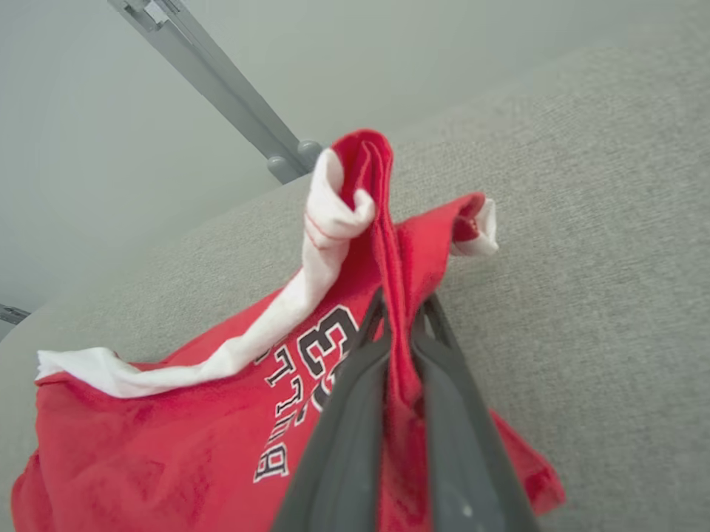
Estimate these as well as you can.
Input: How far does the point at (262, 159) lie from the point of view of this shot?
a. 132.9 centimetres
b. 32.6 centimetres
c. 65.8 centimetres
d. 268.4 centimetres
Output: c.
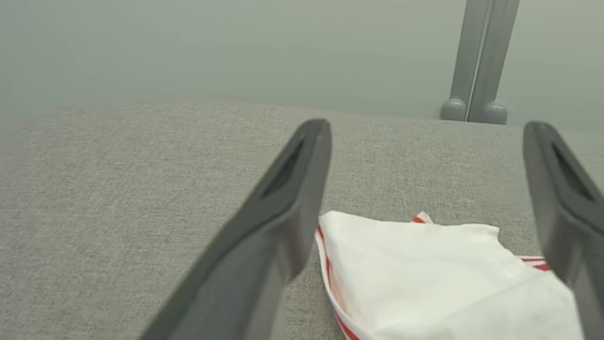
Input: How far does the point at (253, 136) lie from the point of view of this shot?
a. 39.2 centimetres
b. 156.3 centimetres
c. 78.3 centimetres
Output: a.
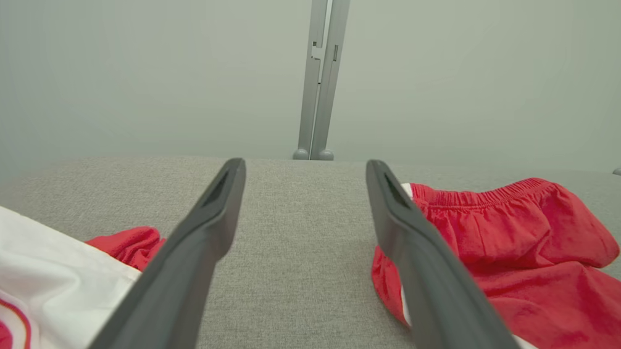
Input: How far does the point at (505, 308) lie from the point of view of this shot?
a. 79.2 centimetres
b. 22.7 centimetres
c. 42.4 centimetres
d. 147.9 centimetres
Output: b.
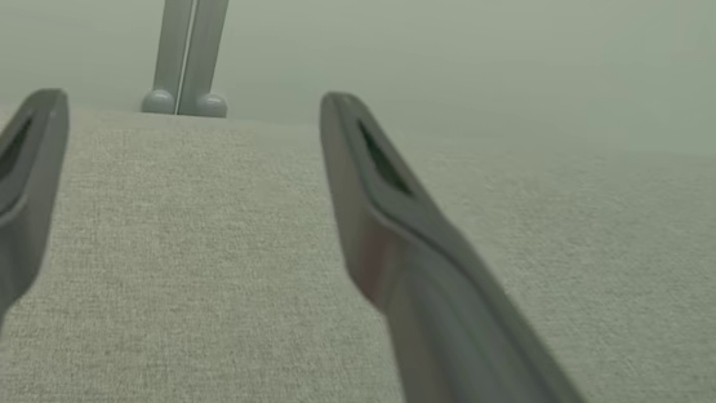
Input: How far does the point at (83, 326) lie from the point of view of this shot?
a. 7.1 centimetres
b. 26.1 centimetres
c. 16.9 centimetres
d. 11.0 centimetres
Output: b.
